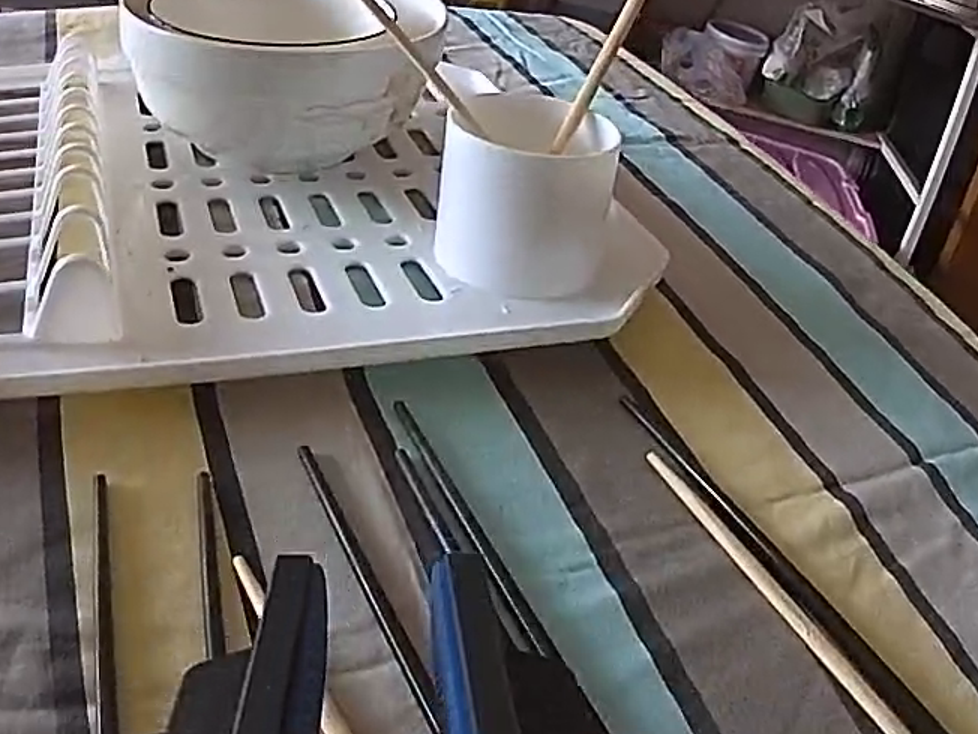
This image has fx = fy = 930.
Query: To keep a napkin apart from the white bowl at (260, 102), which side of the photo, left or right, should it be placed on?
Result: right
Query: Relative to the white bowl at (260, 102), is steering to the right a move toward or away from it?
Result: away from
